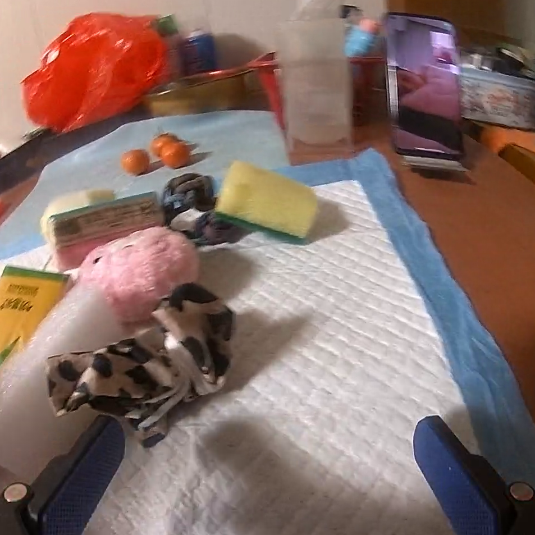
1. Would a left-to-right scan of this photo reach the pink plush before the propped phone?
yes
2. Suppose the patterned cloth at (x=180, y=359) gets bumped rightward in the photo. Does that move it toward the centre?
yes
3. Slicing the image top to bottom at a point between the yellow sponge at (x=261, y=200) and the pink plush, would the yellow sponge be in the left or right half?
right
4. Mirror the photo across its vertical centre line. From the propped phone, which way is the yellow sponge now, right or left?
right
